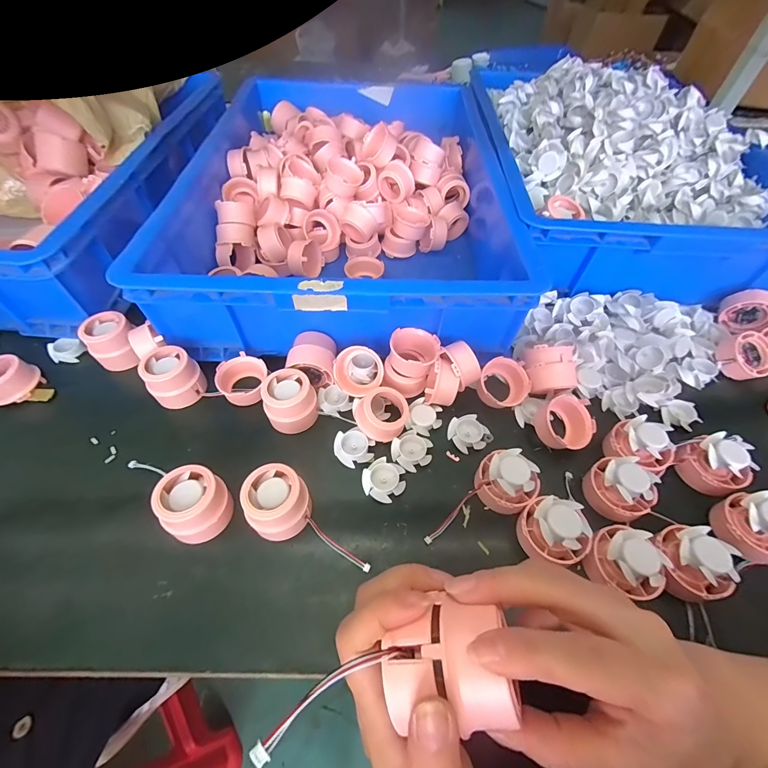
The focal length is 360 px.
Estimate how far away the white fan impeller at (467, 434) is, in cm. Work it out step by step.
Opposite edges: (453, 417), (481, 449)
Actual span ≈ 4.4 cm
Span in the image = √((481 − 453)² + (449 − 417)²) = 43 px
Distance = focal length × actual span ÷ span in the image = 360 × 4.4 ÷ 43 = 36.8 cm
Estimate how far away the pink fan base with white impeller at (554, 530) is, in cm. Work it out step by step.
Opposite edges: (516, 531), (593, 532)
Actual span ≈ 6.5 cm
Span in the image = √((593 − 516)² + (532 − 531)²) = 77 px
Distance = focal length × actual span ÷ span in the image = 360 × 6.5 ÷ 77 = 30.4 cm
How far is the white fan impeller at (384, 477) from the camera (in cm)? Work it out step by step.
Opposite edges: (384, 457), (384, 503)
Actual span ≈ 4.5 cm
Span in the image = 503 − 457 = 46 px
Distance = focal length × actual span ÷ span in the image = 360 × 4.5 ÷ 46 = 35.2 cm
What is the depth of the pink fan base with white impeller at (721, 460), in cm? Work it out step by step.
Opposite edges: (674, 467), (758, 467)
Actual span ≈ 8.1 cm
Span in the image = 758 − 674 = 84 px
Distance = focal length × actual span ÷ span in the image = 360 × 8.1 ÷ 84 = 34.7 cm
